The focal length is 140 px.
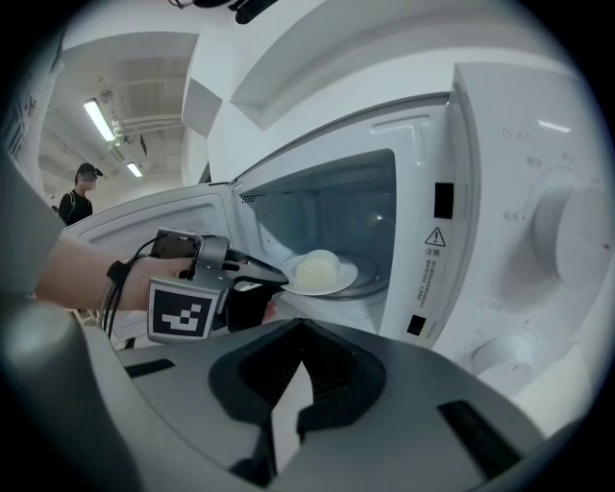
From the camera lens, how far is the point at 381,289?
7.98 inches

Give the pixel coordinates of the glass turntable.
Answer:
(376,282)

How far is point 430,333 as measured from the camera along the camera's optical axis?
8.9 cm

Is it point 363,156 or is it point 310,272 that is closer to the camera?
point 363,156

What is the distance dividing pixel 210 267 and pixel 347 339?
141 mm

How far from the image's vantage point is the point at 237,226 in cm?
28.6

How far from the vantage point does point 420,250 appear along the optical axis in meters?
0.085

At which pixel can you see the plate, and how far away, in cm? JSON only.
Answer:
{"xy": [347, 275], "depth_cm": 23.2}

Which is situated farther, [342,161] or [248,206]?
[248,206]

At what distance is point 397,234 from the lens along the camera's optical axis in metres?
0.095

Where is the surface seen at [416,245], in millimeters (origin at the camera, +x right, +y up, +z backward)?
(76, 0, -86)

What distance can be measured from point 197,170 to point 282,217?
176.2 cm

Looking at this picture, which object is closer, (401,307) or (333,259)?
(401,307)

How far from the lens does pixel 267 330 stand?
0.283ft

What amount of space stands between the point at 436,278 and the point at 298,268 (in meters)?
0.199

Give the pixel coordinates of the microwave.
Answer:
(499, 222)

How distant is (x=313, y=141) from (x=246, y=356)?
162 mm

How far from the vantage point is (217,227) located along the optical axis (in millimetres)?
260

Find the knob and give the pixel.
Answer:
(566, 240)

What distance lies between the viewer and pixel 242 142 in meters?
0.526

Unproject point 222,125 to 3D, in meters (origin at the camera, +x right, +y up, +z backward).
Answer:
(-0.369, 0.532, -0.476)
